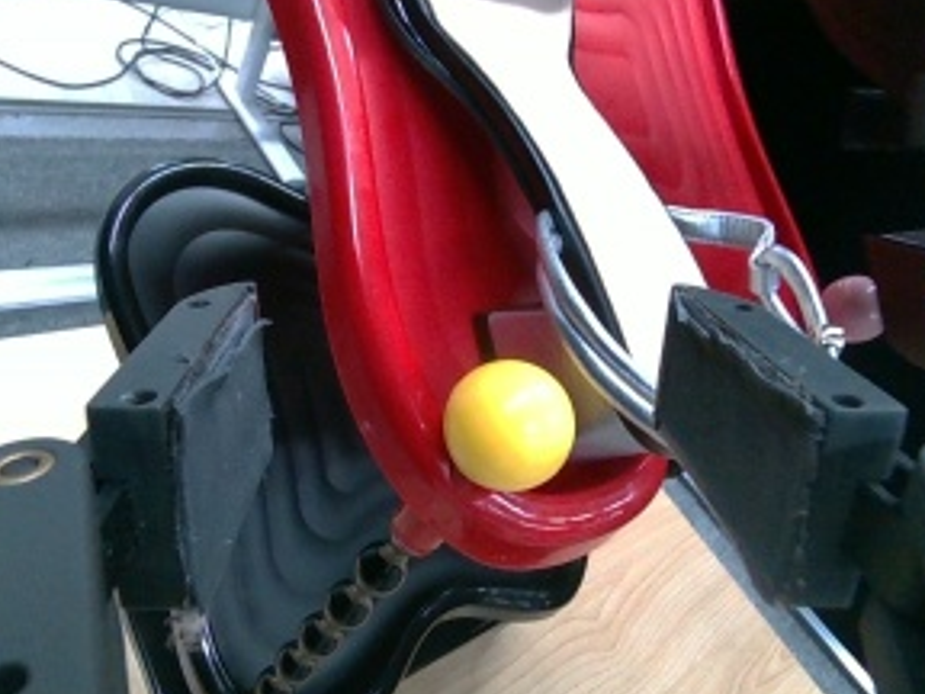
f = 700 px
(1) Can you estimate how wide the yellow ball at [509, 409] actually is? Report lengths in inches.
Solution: 1.2 inches or so.
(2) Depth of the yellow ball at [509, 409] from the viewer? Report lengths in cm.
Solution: About 15.8 centimeters from the camera.
